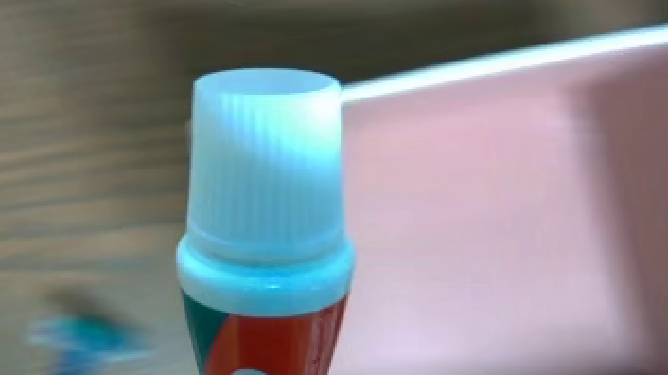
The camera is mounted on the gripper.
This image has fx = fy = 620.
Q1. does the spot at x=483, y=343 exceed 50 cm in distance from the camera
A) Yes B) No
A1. B) No

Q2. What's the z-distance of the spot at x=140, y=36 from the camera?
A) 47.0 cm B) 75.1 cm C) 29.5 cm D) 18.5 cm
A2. C) 29.5 cm

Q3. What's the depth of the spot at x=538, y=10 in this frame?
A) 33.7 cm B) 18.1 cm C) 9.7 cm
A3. A) 33.7 cm

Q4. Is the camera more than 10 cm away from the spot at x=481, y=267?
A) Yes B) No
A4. A) Yes

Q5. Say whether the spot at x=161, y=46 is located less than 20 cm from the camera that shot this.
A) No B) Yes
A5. A) No

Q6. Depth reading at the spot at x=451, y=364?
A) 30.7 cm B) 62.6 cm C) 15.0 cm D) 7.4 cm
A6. A) 30.7 cm

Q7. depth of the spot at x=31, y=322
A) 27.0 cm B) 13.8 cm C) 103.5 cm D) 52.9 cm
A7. A) 27.0 cm

